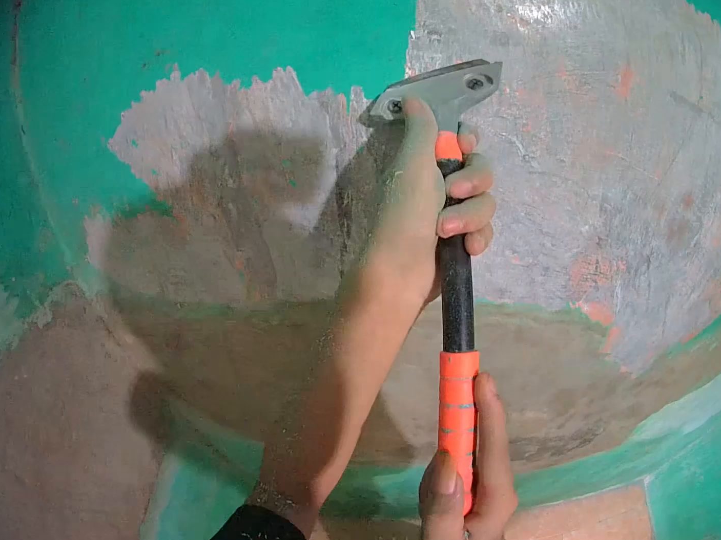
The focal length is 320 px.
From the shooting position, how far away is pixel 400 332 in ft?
0.692

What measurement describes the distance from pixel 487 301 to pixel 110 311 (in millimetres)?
598

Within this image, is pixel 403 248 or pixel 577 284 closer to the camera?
pixel 403 248

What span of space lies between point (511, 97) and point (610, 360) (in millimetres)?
455

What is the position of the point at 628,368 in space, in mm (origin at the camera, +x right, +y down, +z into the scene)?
(494, 172, 402)

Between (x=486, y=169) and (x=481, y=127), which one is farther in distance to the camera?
(x=481, y=127)

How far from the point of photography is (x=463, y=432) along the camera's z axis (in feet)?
0.523

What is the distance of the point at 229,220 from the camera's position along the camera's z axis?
0.312 m

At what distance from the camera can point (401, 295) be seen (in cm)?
19.2

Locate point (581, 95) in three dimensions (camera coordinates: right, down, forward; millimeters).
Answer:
(186, -156, 191)

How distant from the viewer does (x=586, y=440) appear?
1.951 feet

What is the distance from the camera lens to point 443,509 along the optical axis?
0.453 feet

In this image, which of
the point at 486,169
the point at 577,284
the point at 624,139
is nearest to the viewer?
the point at 486,169

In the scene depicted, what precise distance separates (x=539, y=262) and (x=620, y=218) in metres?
0.112

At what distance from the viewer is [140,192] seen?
29.0 cm

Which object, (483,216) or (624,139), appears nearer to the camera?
(483,216)

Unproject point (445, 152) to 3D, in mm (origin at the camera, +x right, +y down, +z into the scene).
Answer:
(52, -75, 185)

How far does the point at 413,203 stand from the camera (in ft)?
0.554

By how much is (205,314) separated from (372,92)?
35.7cm

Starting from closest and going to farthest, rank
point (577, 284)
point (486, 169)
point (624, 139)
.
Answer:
1. point (486, 169)
2. point (624, 139)
3. point (577, 284)

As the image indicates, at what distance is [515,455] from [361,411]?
67.2 centimetres

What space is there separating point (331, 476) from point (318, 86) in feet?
1.109

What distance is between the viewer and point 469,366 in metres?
0.167
